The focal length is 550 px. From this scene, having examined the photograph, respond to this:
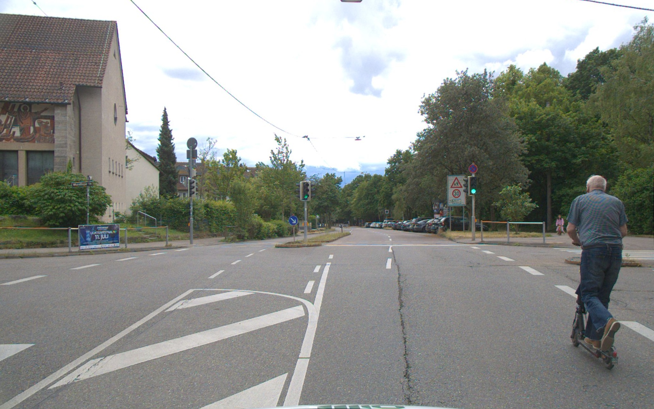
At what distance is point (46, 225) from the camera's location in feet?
78.4

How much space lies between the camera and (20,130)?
103 feet

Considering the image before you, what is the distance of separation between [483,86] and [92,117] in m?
24.8

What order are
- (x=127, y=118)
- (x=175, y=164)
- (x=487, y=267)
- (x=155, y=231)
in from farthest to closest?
(x=175, y=164)
(x=127, y=118)
(x=155, y=231)
(x=487, y=267)

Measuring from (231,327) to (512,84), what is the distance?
6829 cm

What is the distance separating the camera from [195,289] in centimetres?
1013

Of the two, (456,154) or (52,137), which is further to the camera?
(456,154)

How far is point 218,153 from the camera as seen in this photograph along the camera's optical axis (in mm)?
66788

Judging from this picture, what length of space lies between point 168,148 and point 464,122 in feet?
175

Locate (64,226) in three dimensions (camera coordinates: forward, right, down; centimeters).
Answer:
(2387, -1164, 103)

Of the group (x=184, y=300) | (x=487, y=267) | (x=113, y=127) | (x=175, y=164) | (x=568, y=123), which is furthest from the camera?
(x=175, y=164)

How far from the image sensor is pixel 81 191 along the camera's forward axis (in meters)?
24.1

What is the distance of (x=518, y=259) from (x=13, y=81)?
99.6 feet

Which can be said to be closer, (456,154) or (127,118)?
(456,154)

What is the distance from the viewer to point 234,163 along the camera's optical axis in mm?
66134

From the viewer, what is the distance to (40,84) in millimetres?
32390

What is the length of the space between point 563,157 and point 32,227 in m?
39.6

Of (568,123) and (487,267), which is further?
(568,123)

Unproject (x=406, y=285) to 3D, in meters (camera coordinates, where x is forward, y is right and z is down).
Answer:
(10.36, 1.39, 1.51)

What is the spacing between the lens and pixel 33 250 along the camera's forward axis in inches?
828

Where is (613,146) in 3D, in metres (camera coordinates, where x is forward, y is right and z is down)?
(44.36, 22.69, -4.22)

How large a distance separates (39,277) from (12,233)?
12.0m

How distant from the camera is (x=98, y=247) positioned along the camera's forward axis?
21.6 metres
